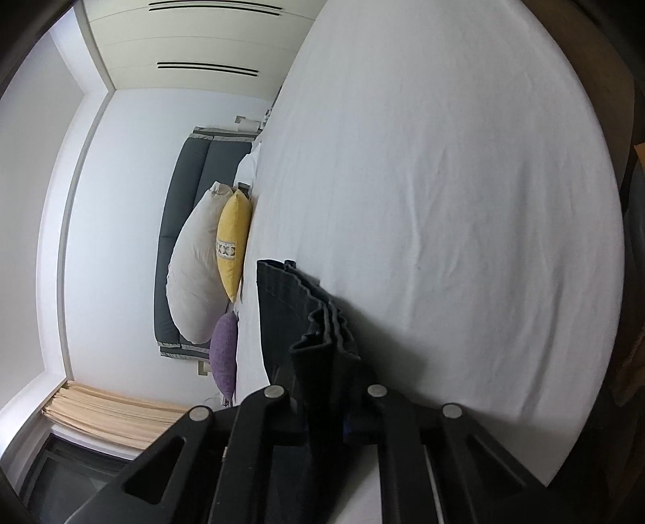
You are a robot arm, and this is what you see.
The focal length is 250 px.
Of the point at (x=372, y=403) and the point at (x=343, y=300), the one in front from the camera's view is the point at (x=372, y=403).
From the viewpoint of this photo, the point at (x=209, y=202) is 48.0 inches away.
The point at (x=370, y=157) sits 6.4 inches from the camera.
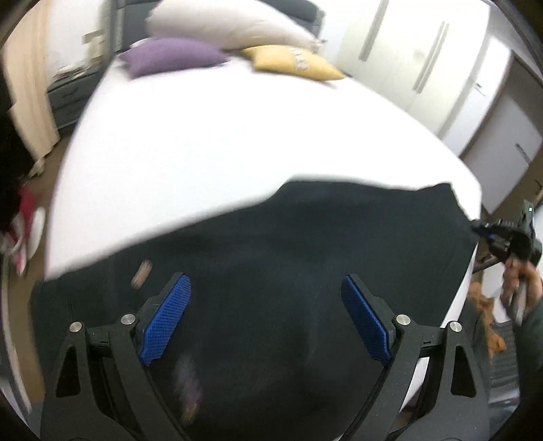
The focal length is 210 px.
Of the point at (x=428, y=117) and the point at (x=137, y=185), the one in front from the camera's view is the point at (x=137, y=185).
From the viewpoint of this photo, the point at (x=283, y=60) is 29.7 inches away.
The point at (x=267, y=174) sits 12.9 inches from the camera.
